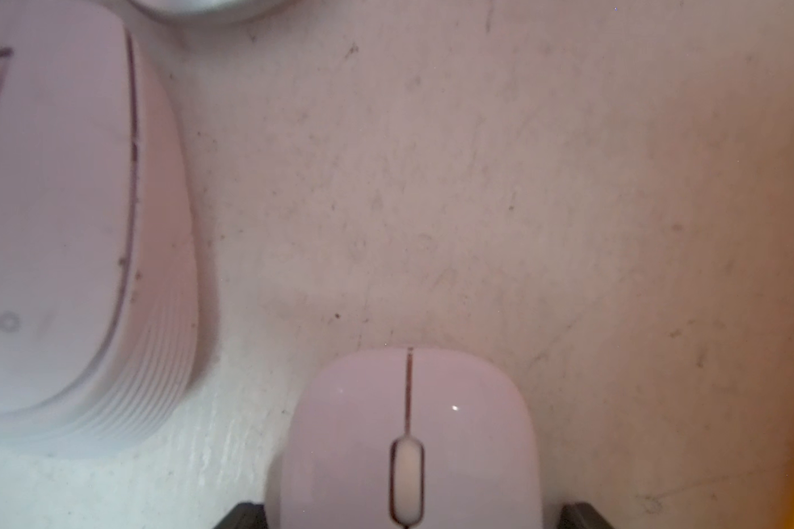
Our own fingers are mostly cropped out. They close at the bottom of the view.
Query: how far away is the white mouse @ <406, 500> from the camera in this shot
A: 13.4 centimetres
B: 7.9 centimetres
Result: B
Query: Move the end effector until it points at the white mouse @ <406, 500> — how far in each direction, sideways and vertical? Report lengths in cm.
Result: 0.4 centimetres to the left and 2.0 centimetres up
